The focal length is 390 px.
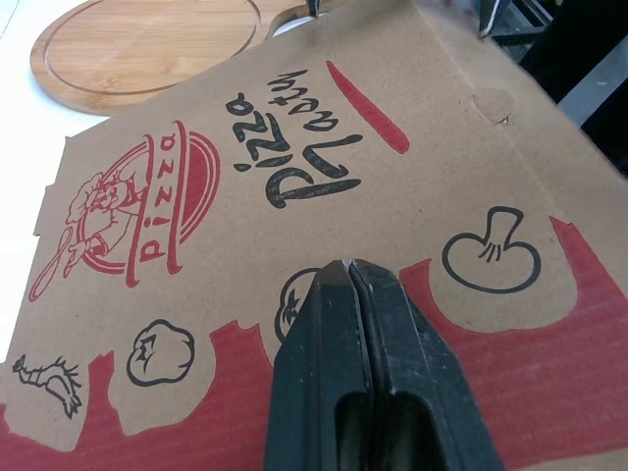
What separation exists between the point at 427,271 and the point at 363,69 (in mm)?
85

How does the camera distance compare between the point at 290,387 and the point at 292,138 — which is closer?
the point at 290,387

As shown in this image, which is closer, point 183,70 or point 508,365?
point 508,365

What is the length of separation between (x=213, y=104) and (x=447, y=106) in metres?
0.101

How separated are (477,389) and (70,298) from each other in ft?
0.443

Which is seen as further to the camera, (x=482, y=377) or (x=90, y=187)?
(x=90, y=187)

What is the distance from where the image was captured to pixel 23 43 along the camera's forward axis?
32.9 centimetres

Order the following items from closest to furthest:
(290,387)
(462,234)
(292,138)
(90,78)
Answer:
(290,387) < (462,234) < (292,138) < (90,78)

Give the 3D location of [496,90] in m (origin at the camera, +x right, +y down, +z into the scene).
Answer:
(0.055, -0.044, 0.117)

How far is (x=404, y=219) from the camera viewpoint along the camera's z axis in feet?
0.348

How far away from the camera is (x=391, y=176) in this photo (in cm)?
11.5

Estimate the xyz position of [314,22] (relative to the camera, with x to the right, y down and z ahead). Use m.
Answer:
(0.000, -0.094, 0.170)

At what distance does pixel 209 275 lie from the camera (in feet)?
0.393

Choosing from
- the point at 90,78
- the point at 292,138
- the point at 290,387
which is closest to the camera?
the point at 290,387

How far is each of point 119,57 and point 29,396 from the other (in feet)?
0.867

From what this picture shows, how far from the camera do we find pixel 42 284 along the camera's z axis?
5.86 inches

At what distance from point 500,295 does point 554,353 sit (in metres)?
0.015

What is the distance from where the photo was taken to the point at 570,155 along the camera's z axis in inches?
3.85

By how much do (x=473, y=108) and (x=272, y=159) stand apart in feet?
0.220

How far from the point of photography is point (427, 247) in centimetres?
9.9

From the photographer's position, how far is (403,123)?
12.3 centimetres

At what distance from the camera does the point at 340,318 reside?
71 millimetres

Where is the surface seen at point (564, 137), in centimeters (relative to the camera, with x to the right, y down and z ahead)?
(6.6, -2.6, 10.1)
